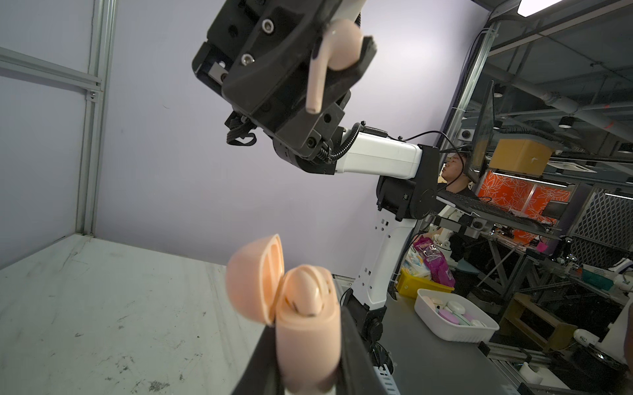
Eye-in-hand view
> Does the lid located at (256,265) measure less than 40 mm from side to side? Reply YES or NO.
YES
